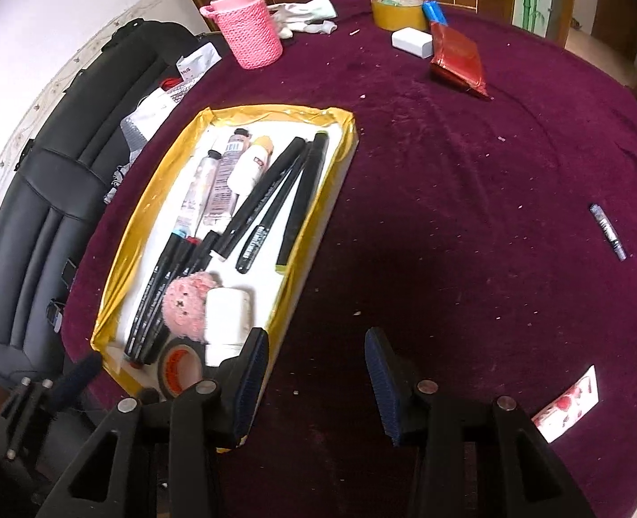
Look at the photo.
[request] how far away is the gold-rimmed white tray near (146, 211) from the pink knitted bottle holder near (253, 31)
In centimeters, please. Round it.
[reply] 30
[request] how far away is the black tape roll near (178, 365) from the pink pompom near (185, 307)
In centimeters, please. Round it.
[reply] 6
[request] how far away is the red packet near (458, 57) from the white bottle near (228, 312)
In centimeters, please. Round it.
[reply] 38
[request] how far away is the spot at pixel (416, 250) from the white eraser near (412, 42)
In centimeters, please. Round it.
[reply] 31
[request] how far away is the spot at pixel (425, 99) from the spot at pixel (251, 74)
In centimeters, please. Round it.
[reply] 27
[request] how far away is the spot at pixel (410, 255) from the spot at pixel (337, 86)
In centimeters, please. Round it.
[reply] 24
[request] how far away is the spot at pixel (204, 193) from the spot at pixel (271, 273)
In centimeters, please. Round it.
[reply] 12
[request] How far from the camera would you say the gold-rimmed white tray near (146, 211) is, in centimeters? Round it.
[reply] 25
